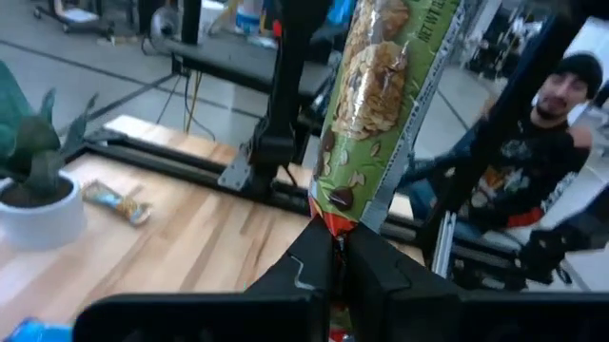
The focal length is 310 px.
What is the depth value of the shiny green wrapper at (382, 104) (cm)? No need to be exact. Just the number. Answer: 9
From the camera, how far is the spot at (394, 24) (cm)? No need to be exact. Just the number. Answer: 9
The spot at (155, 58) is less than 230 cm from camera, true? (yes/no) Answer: no
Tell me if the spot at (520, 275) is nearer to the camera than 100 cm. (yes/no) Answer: yes
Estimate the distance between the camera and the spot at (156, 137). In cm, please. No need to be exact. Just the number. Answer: 73
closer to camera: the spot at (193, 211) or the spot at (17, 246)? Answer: spot at (17, 246)
